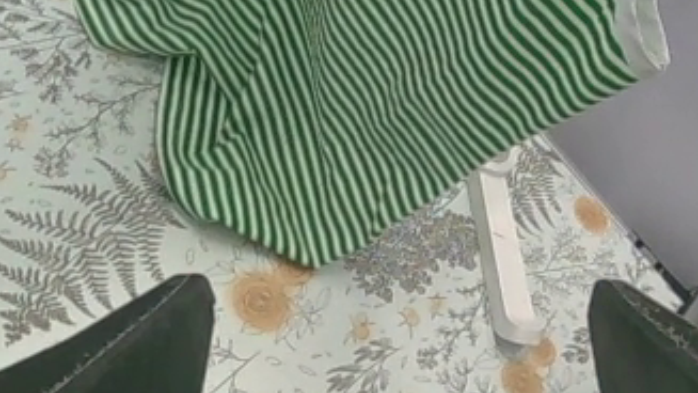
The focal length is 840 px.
(1) Left or right of the gripper: the striped fabric @ (x=359, y=45)?
Solution: Left
(2) Determine the axial distance between the fingertips and the striped fabric @ (x=359, y=45).
Solution: Around 32.8 cm
